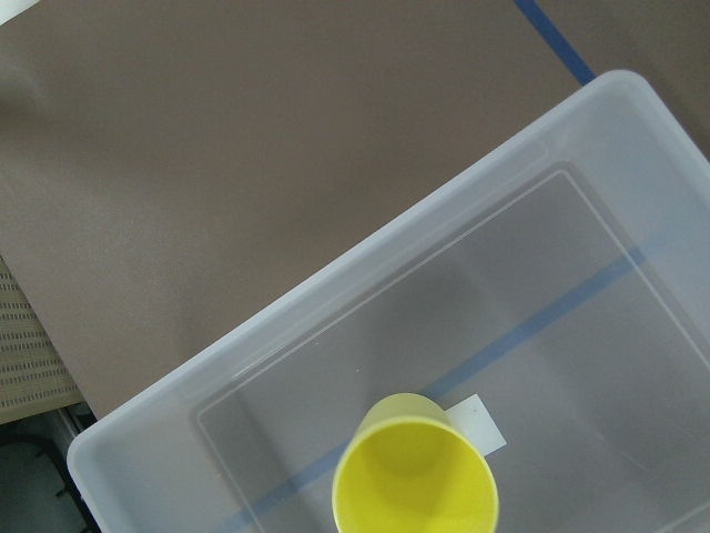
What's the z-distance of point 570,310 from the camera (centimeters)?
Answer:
31.6 centimeters.
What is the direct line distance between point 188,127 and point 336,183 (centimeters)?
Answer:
11.7 centimeters.
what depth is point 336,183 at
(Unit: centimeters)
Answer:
34.6 centimeters.
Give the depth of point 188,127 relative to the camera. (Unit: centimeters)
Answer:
36.7 centimeters.
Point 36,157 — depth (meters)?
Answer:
0.388 meters.
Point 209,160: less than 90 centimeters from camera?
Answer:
Yep.
